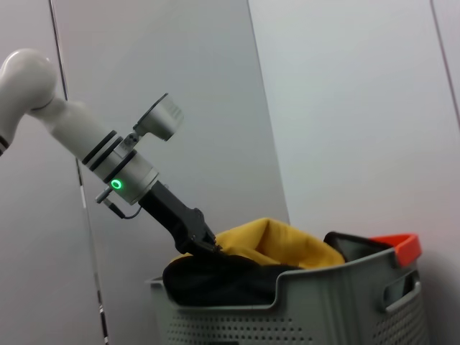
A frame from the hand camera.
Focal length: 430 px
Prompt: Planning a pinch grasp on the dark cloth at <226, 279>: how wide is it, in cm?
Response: around 6.1 centimetres

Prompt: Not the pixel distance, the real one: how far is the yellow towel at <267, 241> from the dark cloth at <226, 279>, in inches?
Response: around 3.7 inches

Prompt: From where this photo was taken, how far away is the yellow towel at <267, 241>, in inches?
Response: around 24.3 inches

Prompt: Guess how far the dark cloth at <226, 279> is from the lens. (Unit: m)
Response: around 0.554 metres

